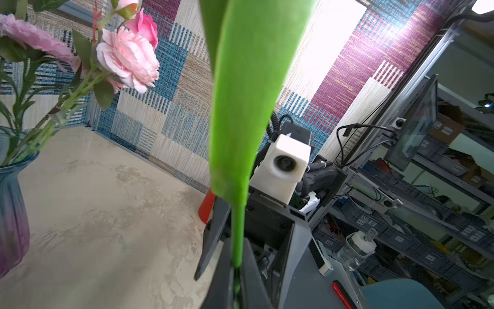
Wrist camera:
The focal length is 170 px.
Query: left shift needed to align gripper with the bloom seen at (125, 55)?
[A] No
[B] Yes
Result: [B] Yes
Query: Would a 4 inches advance of the TCP along its approach vector fall short of the bloom seen at (125, 55)?
[A] Yes
[B] No
Result: [A] Yes
Query: For the tool to point directly at the bloom seen at (125, 55), does it move up or down in the camera picture?
[A] up
[B] down
Result: [A] up
